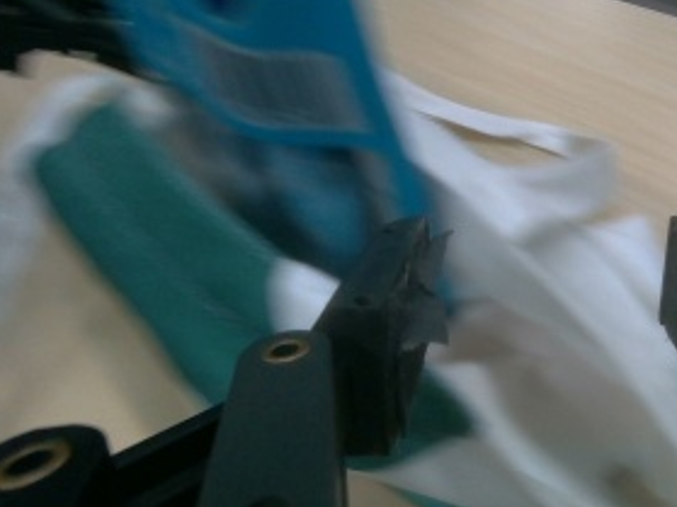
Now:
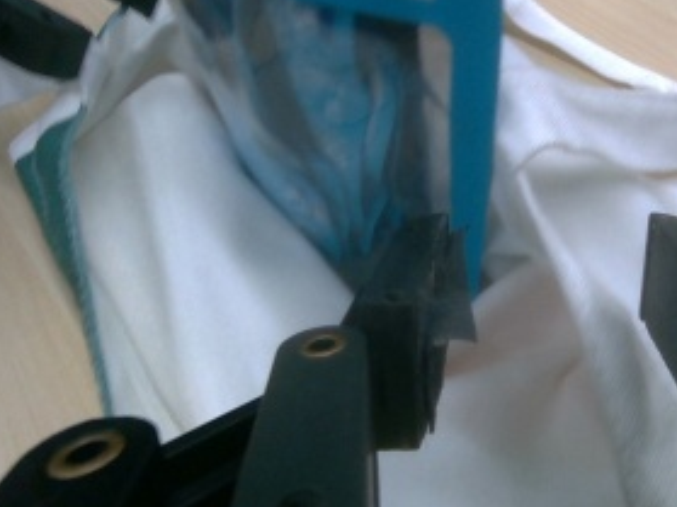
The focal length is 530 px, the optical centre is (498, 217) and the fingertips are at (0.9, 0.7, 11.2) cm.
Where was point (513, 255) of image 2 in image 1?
[475, 299]
